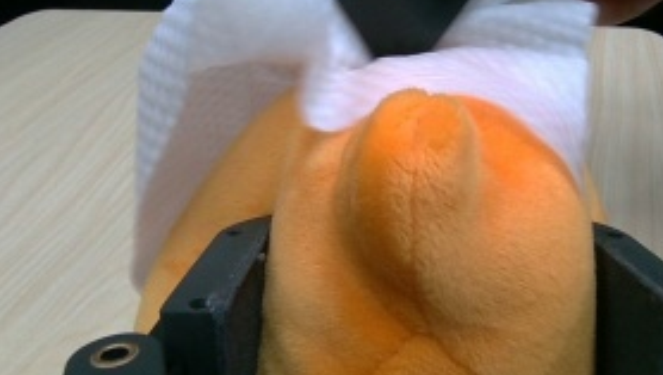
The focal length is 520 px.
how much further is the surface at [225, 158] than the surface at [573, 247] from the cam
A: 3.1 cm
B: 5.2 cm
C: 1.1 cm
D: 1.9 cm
A
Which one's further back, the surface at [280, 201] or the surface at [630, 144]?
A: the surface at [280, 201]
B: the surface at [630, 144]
B
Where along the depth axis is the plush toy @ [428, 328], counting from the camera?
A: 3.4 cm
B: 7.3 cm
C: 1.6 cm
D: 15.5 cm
B
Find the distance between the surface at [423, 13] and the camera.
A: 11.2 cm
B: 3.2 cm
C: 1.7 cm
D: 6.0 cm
A
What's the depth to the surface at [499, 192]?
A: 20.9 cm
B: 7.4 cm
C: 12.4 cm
B
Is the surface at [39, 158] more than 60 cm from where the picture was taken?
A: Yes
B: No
B
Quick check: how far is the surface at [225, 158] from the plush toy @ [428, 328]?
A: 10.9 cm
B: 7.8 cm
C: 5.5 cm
C
